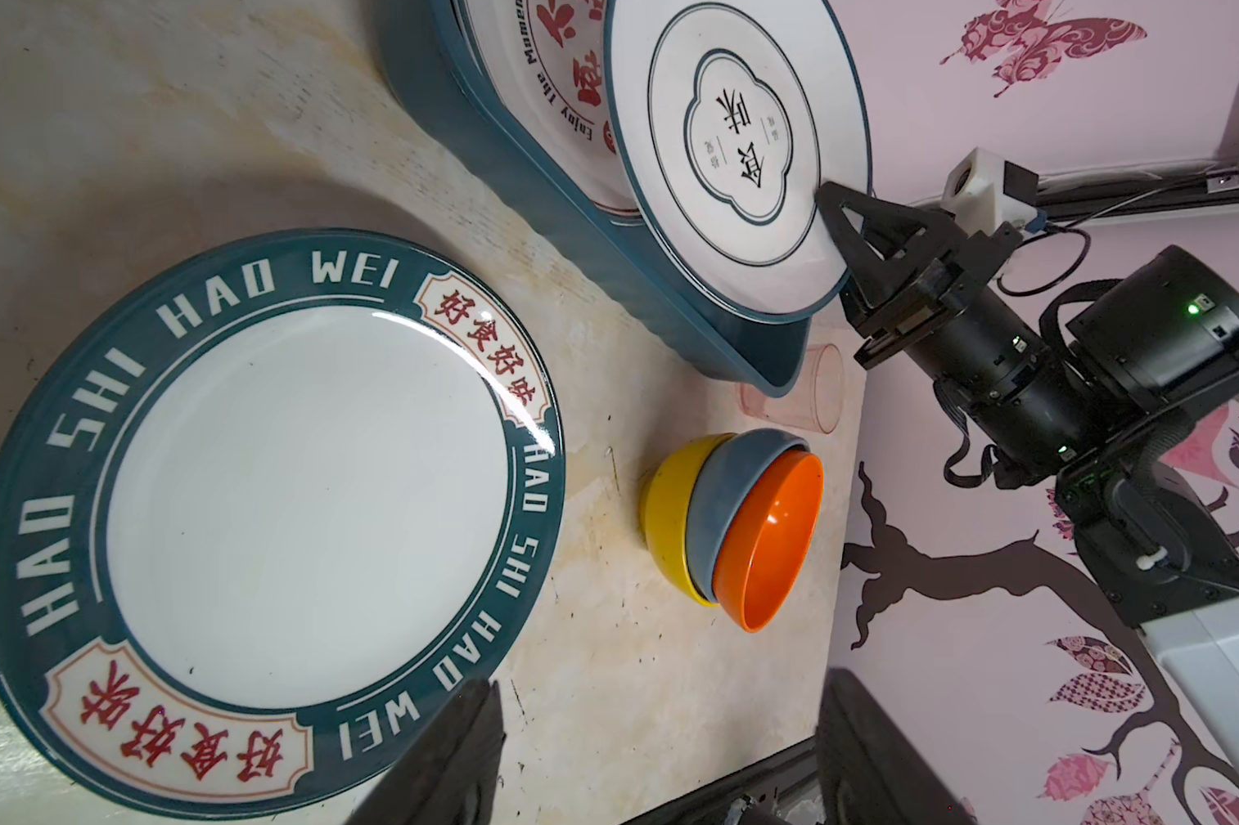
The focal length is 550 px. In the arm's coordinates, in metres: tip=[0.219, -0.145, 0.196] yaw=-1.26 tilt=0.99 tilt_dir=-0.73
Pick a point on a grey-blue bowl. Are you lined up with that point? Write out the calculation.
Grey-blue bowl: at (736, 466)
Where the gripper would land if lowered straight down: (260, 536)
Offset right in the picture ≈ 0.221 m
Offset up in the picture ≈ 0.005 m
Picture right, in the arm's axes = (cos(yaw), sin(yaw)) = (cos(-1.26), sin(-1.26)) = (0.306, -0.952)
Picture up, in the arm's axes = (-sin(yaw), cos(yaw)) = (0.952, 0.306)
Move = offset right × picture right + offset up × picture up = 0.221 × (0.306, -0.952) + 0.005 × (0.952, 0.306) = (0.072, -0.209) m
New position = tip + move = (0.219, -0.145) + (0.072, -0.209) = (0.291, -0.354) m
Distance to move = √(0.072² + (-0.209)²) = 0.221 m
Lined up (within 0.02 m)? 0.221 ≥ 0.02, so no
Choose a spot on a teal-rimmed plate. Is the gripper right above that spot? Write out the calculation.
Teal-rimmed plate: at (266, 534)
Where the gripper would land if lowered straight down: (260, 536)
Offset right in the picture ≈ 0.002 m
Offset up in the picture ≈ 0.000 m
Picture right, in the arm's axes = (cos(yaw), sin(yaw)) = (cos(-1.26), sin(-1.26)) = (0.306, -0.952)
Picture up, in the arm's axes = (-sin(yaw), cos(yaw)) = (0.952, 0.306)
Move = offset right × picture right + offset up × picture up = 0.002 × (0.306, -0.952) + 0.000 × (0.952, 0.306) = (0.001, -0.002) m
New position = tip + move = (0.219, -0.145) + (0.001, -0.002) = (0.220, -0.147) m
Distance to move = √(0.001² + (-0.002)²) = 0.002 m
Lined up (within 0.02 m)? 0.002 < 0.02, so yes
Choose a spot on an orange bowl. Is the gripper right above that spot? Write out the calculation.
Orange bowl: at (741, 575)
Where the gripper would land if lowered straight down: (260, 536)
Offset right in the picture ≈ 0.204 m
Offset up in the picture ≈ -0.051 m
Picture right, in the arm's axes = (cos(yaw), sin(yaw)) = (cos(-1.26), sin(-1.26)) = (0.306, -0.952)
Picture up, in the arm's axes = (-sin(yaw), cos(yaw)) = (0.952, 0.306)
Move = offset right × picture right + offset up × picture up = 0.204 × (0.306, -0.952) + (-0.051) × (0.952, 0.306) = (0.014, -0.210) m
New position = tip + move = (0.219, -0.145) + (0.014, -0.210) = (0.233, -0.355) m
Distance to move = √(0.014² + (-0.210)²) = 0.210 m
Lined up (within 0.02 m)? 0.210 ≥ 0.02, so no
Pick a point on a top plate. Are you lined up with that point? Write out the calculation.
Top plate: at (730, 64)
Where the gripper would land if lowered straight down: (260, 536)
Offset right in the picture ≈ 0.196 m
Offset up in the picture ≈ 0.214 m
Picture right, in the arm's axes = (cos(yaw), sin(yaw)) = (cos(-1.26), sin(-1.26)) = (0.306, -0.952)
Picture up, in the arm's axes = (-sin(yaw), cos(yaw)) = (0.952, 0.306)
Move = offset right × picture right + offset up × picture up = 0.196 × (0.306, -0.952) + 0.214 × (0.952, 0.306) = (0.264, -0.121) m
New position = tip + move = (0.219, -0.145) + (0.264, -0.121) = (0.483, -0.266) m
Distance to move = √(0.264² + (-0.121)²) = 0.290 m
Lined up (within 0.02 m)? 0.290 ≥ 0.02, so no
